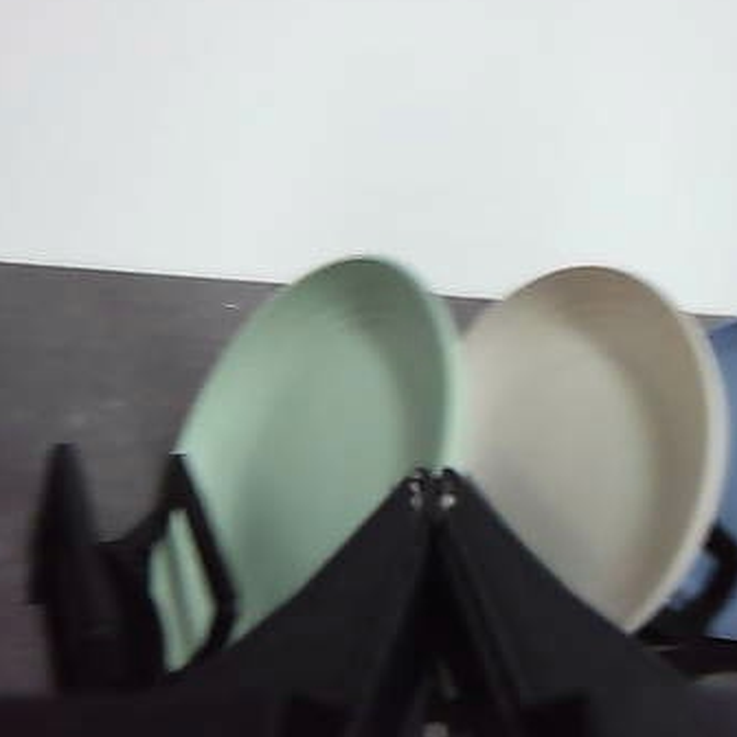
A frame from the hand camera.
Query: Where is the green plate at (x=319, y=409) left-right relative to the gripper fingers, and how far in m?
Result: My estimate is 0.053 m left.
Query: The green plate at (x=319, y=409): how far in front of the fingers, along the direction the hand points in m?
Result: About 0.304 m along the axis.
